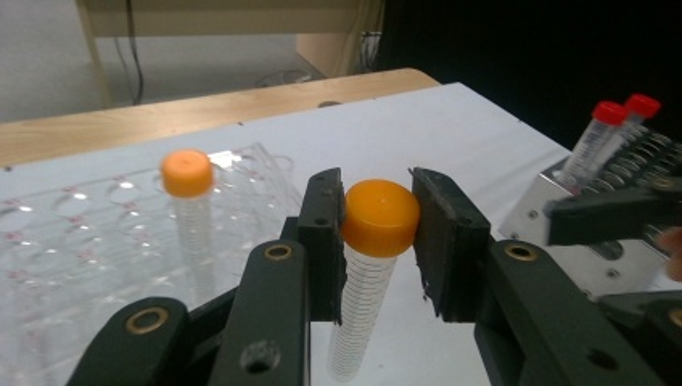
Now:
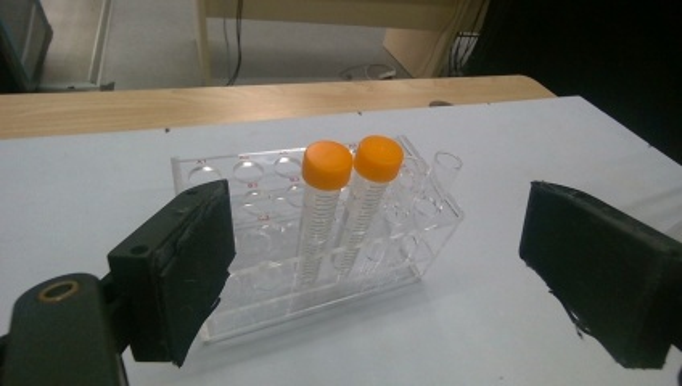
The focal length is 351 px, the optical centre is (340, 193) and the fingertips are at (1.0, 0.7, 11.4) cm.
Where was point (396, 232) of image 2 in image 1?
[245, 243]
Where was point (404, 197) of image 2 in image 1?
[257, 204]
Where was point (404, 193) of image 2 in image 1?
[257, 201]
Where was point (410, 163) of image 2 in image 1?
[264, 169]
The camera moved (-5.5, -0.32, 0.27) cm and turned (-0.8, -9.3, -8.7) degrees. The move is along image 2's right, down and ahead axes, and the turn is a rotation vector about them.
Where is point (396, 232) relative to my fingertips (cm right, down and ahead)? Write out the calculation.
Match in image 1: (245, 243)
Lens distortion: small
Without the rotation = (245, 243) rotated by (0.8, 9.3, 8.7) degrees = (298, 226)
Disparity in x = 298 - 396 = -98 px
Pixels from centre = 298 - 340 = -42 px
Depth = (focal length × move right - pixels from centre × move ahead) / disparity = (351 × (-5.5) - (-42) × 0.27) / (-98) = (-1930.5 - (-11.34)) / (-98) = -1919.16 / (-98) = 19.6 cm
Right of the camera = (x - centre x) × depth / focal length = (396 - 340) × 19.6 / 351 = 3.1 cm
Down from the camera = (y - centre y) × depth / focal length = (232 - 193) × 19.6 / 351 = 2.2 cm
Offset = (right, down, depth) - fingertips = (3.1, 2.2, 19.6) - (1.0, 0.7, 11.4) = (2.1, 1.5, 8.2) cm
Would the fingertips close on that exact spot? no
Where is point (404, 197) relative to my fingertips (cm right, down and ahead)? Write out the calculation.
Match in image 1: (257, 204)
Lens distortion: small
Without the rotation = (257, 204) rotated by (0.8, 9.3, 8.7) degrees = (315, 191)
Disparity in x = 315 - 404 = -89 px
Pixels from centre = 315 - 340 = -25 px
Depth = (focal length × move right - pixels from centre × move ahead) / disparity = (351 × (-5.5) - (-25) × 0.27) / (-89) = (-1930.5 - (-6.75)) / (-89) = -1923.75 / (-89) = 21.6 cm
Right of the camera = (x - centre x) × depth / focal length = (404 - 340) × 21.6 / 351 = 3.9 cm
Down from the camera = (y - centre y) × depth / focal length = (197 - 193) × 21.6 / 351 = 0.2 cm
Offset = (right, down, depth) - fingertips = (3.9, 0.2, 21.6) - (1.0, 0.7, 11.4) = (2.9, -0.5, 10.2) cm
Would the fingertips close on that exact spot? no
